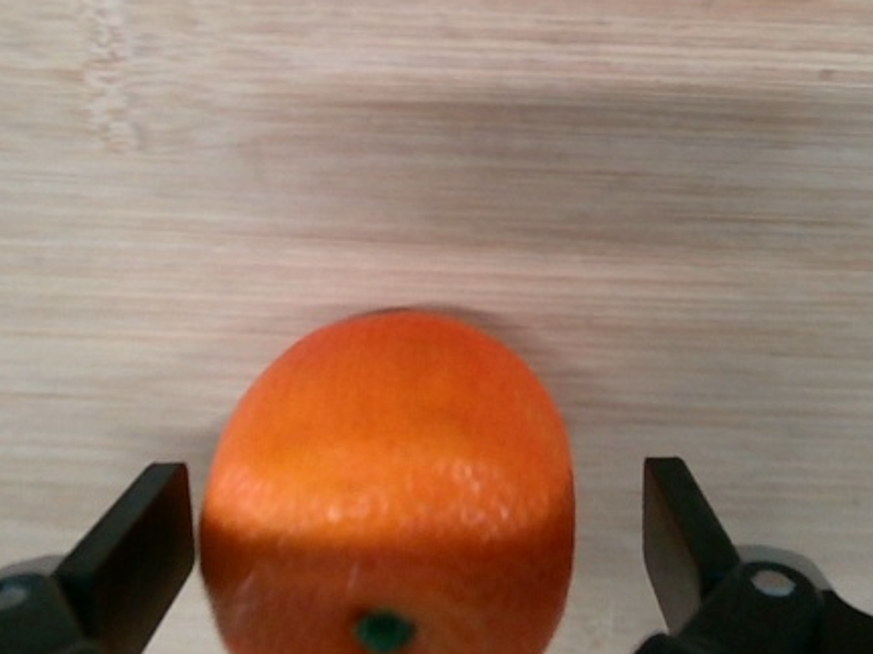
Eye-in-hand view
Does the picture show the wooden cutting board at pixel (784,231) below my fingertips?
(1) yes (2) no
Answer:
2
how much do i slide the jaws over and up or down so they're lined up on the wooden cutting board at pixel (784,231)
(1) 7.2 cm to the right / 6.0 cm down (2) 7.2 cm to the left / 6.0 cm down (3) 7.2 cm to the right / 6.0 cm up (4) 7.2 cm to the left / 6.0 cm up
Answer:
3
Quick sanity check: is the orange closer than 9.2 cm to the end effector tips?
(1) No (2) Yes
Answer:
2
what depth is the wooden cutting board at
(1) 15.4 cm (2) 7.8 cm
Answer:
1
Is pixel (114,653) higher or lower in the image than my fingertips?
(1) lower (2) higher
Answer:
1
